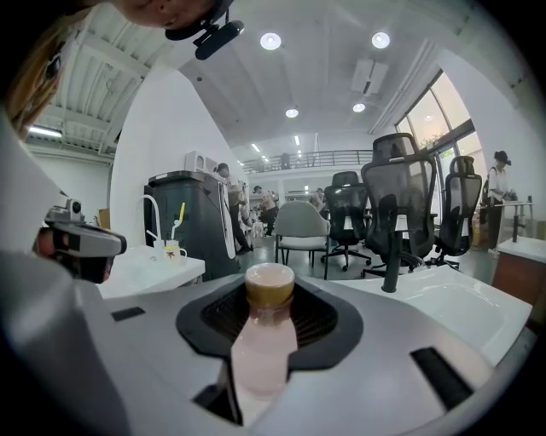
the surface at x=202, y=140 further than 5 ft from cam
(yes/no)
yes
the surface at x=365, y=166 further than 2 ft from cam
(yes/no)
yes
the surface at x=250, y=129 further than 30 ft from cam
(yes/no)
no
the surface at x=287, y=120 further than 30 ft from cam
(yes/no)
no
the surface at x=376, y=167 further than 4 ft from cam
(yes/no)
no
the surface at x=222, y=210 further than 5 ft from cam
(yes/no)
no
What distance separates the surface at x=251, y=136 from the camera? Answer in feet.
19 ft
